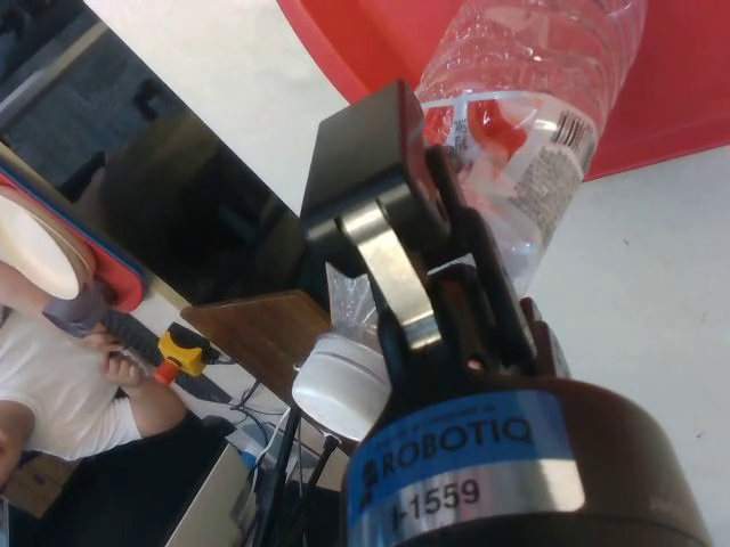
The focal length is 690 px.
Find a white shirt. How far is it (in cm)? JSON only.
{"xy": [49, 375], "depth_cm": 152.2}
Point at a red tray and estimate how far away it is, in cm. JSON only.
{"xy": [366, 42], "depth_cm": 42.2}
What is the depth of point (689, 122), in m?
0.365
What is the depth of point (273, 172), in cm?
60.8
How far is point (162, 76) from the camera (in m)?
0.574
